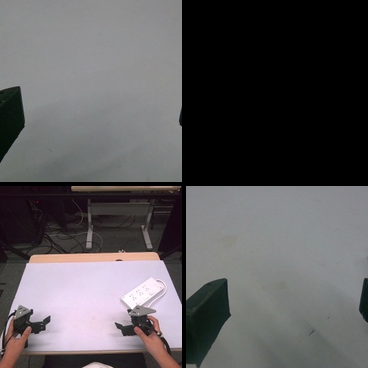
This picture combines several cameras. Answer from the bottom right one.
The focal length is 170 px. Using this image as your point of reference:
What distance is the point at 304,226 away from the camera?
208 mm

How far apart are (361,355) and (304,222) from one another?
0.525 ft

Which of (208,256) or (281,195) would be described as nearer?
(208,256)

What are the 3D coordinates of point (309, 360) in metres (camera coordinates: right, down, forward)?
(0.023, 0.060, 0.116)

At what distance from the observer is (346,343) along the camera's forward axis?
0.403ft

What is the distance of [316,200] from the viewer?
0.245 metres

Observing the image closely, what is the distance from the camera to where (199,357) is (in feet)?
0.221

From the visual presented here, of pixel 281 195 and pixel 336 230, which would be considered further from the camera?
pixel 281 195

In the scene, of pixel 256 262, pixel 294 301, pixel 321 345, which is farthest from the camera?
pixel 256 262

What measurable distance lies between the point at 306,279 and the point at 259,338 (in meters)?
0.069

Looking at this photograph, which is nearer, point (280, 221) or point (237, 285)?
point (237, 285)

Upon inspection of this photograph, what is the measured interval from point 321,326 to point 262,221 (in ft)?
0.489

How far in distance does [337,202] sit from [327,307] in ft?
0.575

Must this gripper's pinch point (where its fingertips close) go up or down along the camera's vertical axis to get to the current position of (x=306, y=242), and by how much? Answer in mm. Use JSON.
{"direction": "up", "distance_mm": 46}

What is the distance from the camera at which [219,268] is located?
6.65 inches

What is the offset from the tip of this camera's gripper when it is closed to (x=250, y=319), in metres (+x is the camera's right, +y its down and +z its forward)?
(-0.032, 0.029, 0.023)

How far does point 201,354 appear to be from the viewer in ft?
0.226

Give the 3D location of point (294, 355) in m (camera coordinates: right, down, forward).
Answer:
(0.013, 0.057, 0.119)

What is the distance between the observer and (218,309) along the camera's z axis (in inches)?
3.21

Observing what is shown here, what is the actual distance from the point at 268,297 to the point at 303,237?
0.089 m

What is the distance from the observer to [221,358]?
118 millimetres

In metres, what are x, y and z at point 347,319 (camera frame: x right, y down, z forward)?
(0.057, 0.035, 0.134)

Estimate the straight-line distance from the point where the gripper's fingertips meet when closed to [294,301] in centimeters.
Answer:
3.6

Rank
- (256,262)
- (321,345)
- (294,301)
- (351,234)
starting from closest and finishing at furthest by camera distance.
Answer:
1. (321,345)
2. (294,301)
3. (256,262)
4. (351,234)

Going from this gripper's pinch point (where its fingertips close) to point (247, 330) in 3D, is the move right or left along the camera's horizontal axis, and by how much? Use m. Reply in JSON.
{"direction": "left", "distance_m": 0.034}

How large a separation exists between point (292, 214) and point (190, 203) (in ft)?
0.511

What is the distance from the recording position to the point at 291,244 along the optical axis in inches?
7.43
